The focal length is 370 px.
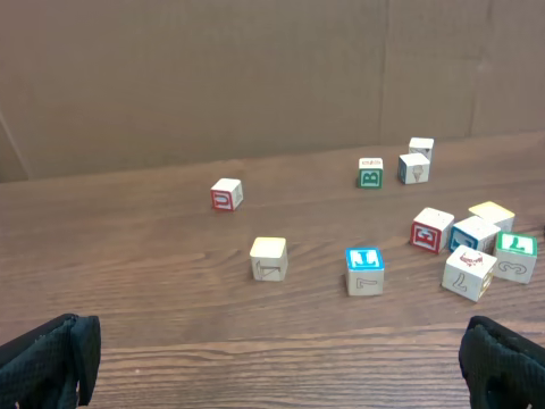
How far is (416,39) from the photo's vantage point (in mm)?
532

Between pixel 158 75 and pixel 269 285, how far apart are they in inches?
15.66

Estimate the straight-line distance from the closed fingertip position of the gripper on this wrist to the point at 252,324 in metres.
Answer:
0.226

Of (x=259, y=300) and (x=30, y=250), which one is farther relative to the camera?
(x=30, y=250)

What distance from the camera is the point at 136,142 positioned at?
0.633m

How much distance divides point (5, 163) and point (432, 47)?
2.489ft

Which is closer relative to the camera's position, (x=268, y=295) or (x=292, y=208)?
(x=268, y=295)

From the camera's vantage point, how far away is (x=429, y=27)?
0.525 m

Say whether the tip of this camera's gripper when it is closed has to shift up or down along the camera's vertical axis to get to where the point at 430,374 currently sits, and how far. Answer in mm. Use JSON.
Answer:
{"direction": "down", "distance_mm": 84}

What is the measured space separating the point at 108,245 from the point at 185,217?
9.7cm

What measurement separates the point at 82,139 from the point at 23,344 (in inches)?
25.45

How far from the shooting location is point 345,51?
54.3 cm

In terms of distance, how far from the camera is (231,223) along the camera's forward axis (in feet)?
1.473

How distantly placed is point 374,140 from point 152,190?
0.363 meters

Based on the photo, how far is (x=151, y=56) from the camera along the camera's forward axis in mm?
558

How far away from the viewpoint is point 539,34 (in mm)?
529

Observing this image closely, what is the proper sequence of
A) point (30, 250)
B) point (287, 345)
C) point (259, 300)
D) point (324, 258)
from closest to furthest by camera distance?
point (287, 345) < point (259, 300) < point (324, 258) < point (30, 250)

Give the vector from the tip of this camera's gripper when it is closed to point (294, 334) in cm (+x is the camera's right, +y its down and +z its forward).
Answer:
(2.0, 7.1, 20.2)

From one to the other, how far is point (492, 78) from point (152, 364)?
59.8cm

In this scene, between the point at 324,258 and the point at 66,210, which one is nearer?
the point at 324,258

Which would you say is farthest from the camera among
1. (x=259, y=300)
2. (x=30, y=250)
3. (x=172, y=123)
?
(x=172, y=123)

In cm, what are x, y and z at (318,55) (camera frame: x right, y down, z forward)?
(6.8, -22.1, 54.7)

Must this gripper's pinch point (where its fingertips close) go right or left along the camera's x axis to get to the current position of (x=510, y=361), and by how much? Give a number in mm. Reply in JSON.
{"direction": "right", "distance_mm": 51}

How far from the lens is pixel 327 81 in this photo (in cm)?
56.6

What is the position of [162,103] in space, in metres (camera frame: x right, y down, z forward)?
(-0.178, -0.163, 0.595)

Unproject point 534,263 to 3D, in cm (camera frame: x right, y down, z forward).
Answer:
(21.9, 4.9, 30.9)

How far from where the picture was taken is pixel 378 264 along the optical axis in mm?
315
